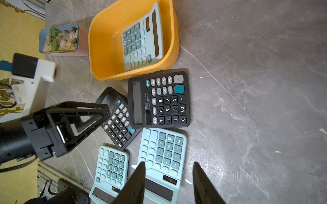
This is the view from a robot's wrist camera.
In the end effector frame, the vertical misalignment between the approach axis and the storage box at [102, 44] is 3.2 in up.
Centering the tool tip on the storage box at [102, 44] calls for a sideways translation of 7.5 in to the left.
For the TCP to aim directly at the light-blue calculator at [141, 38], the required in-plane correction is 2.6 in to the left and 3.7 in up.
